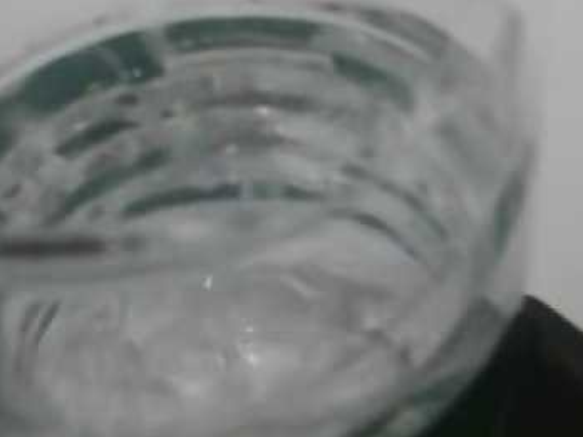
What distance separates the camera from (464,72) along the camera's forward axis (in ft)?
0.69

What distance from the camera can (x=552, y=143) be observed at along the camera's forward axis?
19.0cm

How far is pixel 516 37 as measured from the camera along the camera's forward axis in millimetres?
217

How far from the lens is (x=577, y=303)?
0.528ft

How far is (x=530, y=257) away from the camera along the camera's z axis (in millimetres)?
170

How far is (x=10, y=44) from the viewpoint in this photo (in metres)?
0.24

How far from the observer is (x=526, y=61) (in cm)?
21.0

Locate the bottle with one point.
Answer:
(203, 216)

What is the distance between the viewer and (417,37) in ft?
0.73
